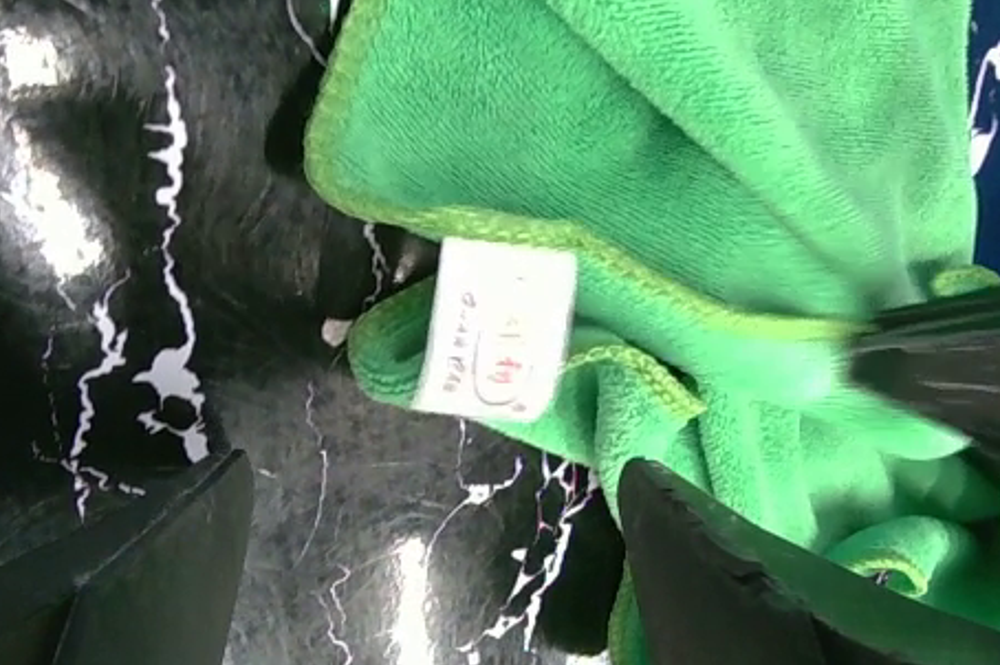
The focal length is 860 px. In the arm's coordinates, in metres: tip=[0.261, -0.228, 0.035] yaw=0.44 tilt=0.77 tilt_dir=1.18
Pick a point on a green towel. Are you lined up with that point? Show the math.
Green towel: at (670, 58)
Going straight down, the gripper lands at: (357, 430)
Offset right in the picture ≈ 0.052 m
Offset up in the picture ≈ 0.069 m
Picture right, in the arm's axes = (cos(yaw), sin(yaw)) = (cos(0.44), sin(0.44)) = (0.905, 0.426)
Picture up, in the arm's axes = (-sin(yaw), cos(yaw)) = (-0.426, 0.905)
Move = offset right · picture right + offset up · picture up = 0.052 · (0.905, 0.426) + 0.069 · (-0.426, 0.905) = (0.018, 0.085) m
Goal = tip + move = (0.261, -0.228) + (0.018, 0.085) = (0.279, -0.143) m
Distance to move = √(0.018² + 0.085²) = 0.087 m
Lined up (within 0.02 m)? 0.087 ≥ 0.02, so no
